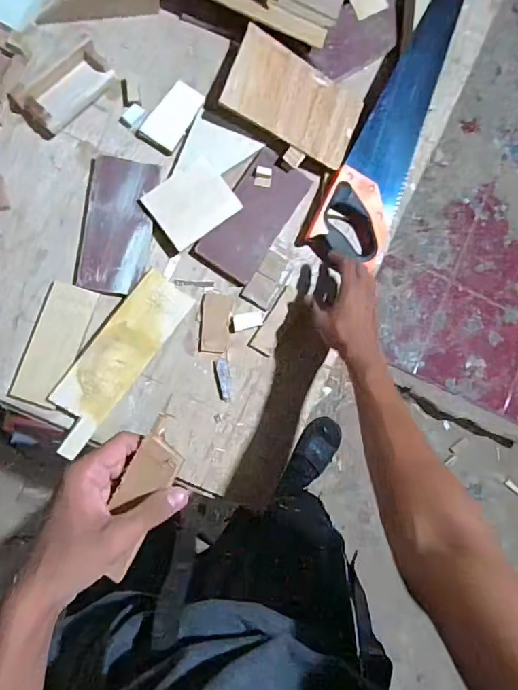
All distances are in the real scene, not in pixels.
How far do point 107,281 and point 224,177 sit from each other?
0.228m

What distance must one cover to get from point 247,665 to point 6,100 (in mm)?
739

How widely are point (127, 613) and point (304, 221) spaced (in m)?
0.570

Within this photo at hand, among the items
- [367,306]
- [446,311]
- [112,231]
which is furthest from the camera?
[446,311]

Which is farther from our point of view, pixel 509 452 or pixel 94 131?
pixel 509 452

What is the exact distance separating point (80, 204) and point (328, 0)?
0.493 m

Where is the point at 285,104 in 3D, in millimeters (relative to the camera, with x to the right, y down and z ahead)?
(39, -353, 686)

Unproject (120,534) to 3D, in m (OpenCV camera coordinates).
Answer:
(-0.101, 0.138, 0.340)

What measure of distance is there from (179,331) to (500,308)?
1.097 metres

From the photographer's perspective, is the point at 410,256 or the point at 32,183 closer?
the point at 32,183

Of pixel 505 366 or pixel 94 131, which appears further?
pixel 505 366

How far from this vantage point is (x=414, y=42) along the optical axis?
0.711 m

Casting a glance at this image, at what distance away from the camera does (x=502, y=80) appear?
4.812ft

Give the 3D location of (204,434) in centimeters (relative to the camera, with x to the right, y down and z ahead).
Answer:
(-8.2, 13.5, 70.0)

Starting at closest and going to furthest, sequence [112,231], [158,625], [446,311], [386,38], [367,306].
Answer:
[158,625] → [367,306] → [112,231] → [386,38] → [446,311]

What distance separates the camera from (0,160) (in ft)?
2.175

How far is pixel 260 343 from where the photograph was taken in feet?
2.335

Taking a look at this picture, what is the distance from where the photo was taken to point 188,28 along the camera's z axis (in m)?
0.706

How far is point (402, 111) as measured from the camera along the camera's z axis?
708 millimetres

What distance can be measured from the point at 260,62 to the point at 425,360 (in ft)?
3.159

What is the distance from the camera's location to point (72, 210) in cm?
68.1

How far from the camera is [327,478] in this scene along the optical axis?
1355mm

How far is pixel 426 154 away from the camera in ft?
2.558
